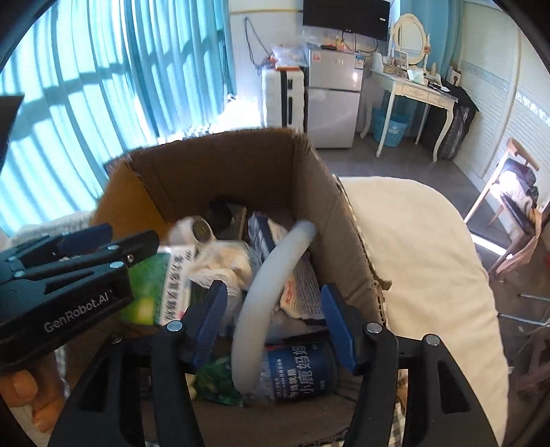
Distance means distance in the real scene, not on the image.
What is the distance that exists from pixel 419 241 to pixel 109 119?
1.93 meters

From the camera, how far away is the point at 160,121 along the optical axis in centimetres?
162.5

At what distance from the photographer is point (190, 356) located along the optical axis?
0.06 meters

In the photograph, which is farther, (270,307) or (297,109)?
(297,109)

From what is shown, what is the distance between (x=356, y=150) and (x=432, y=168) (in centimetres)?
75.8

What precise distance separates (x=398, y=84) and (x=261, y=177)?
154.2 cm

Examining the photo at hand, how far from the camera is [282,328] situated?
0.16 meters

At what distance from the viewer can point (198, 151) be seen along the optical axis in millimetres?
223

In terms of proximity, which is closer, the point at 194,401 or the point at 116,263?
the point at 116,263

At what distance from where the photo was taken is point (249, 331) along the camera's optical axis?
0.13m

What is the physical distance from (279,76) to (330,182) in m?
1.32

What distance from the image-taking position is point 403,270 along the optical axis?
10.47 inches

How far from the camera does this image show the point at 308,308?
0.538ft

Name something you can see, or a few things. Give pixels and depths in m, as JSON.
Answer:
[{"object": "dark blue packet", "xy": [299, 368], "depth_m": 0.155}, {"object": "curved white tube", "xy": [261, 292], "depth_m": 0.137}]

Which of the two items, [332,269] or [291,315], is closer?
[291,315]

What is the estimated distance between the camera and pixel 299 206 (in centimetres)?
28.3

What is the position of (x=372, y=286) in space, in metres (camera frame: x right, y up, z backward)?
(0.060, -0.034, -0.118)

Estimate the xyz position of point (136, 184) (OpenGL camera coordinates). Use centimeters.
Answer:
(-17.7, 6.0, -22.8)
